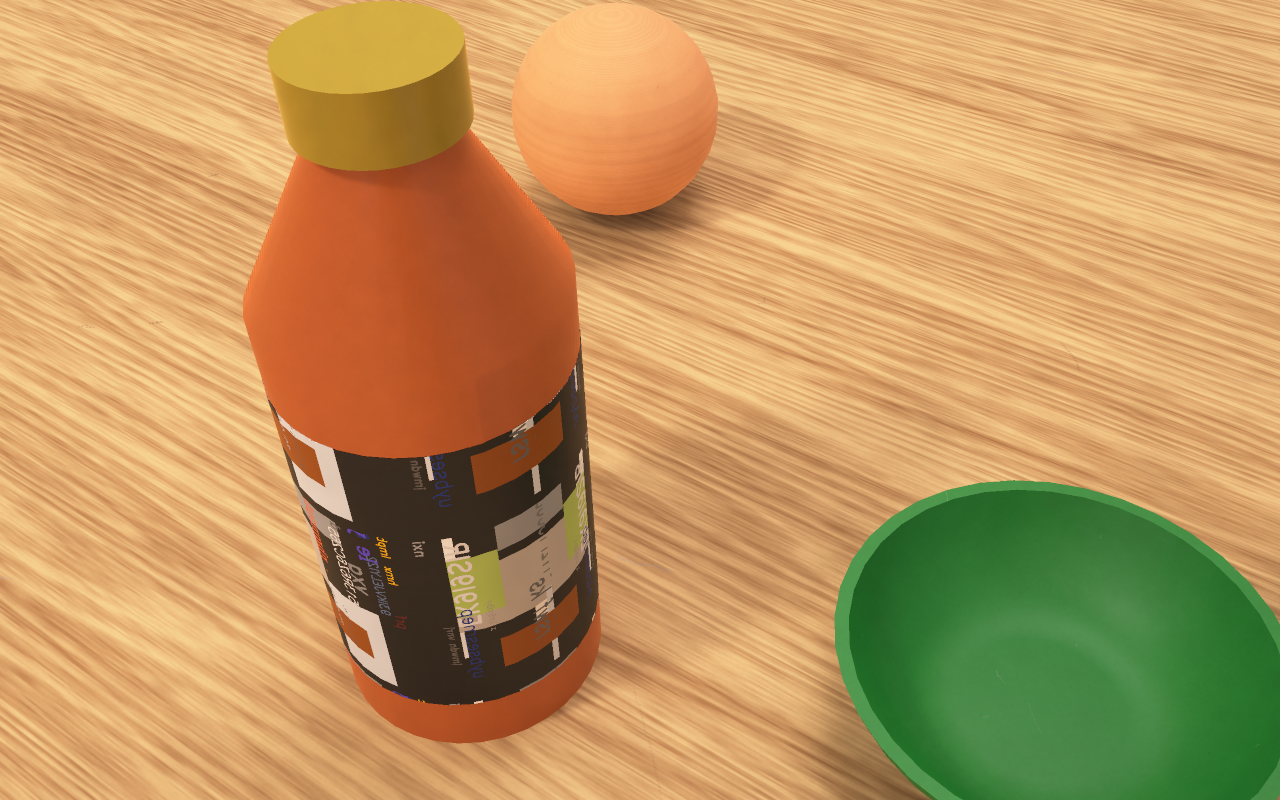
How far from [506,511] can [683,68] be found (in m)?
0.197

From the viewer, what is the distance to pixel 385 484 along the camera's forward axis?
21.5 cm

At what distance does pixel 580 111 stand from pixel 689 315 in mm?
69

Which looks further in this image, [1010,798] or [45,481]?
[45,481]

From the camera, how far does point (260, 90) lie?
484 mm

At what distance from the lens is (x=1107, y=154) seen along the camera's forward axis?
17.22 inches

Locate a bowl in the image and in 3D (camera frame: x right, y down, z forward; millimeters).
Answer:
(1059, 651), at (95, 57, 280)

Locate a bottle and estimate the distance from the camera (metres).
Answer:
[426, 381], 0.200 metres

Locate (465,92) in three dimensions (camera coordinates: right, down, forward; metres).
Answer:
(-0.027, -0.048, 0.192)

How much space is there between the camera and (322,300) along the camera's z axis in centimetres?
19.8

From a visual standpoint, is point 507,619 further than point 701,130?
No

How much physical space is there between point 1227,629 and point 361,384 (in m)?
0.190

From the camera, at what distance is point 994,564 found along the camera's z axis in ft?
0.950

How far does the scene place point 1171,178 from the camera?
1.396ft

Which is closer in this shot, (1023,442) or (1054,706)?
(1054,706)

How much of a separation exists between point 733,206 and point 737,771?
0.695ft

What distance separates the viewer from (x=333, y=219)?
0.637ft

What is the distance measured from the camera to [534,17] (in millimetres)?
525

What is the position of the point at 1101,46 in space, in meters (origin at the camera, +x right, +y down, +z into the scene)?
(0.184, -0.141, 0.495)
